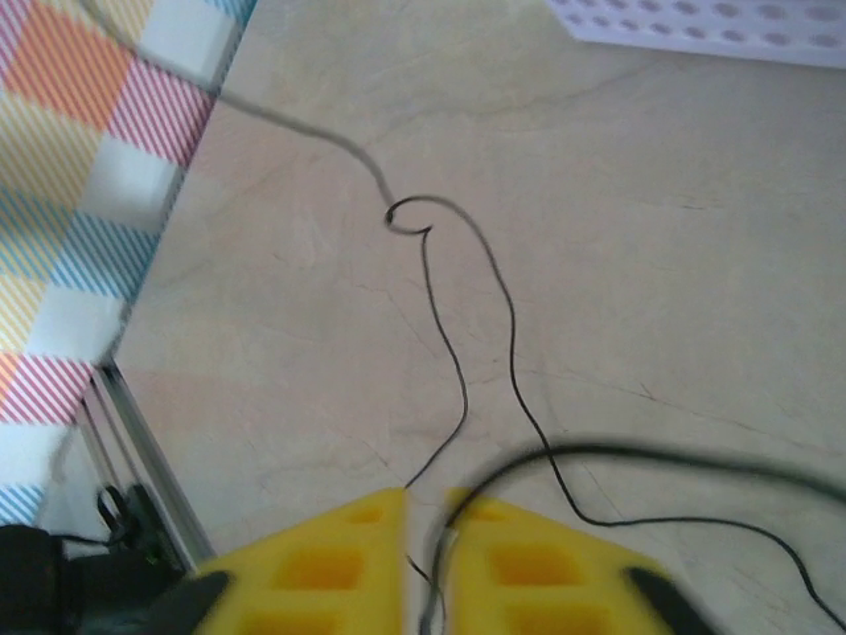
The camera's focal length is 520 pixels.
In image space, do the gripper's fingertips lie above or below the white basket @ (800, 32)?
below

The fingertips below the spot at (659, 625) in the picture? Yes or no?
no

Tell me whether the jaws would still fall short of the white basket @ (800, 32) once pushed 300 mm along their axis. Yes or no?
no

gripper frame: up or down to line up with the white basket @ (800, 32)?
up

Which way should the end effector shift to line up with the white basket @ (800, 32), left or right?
right

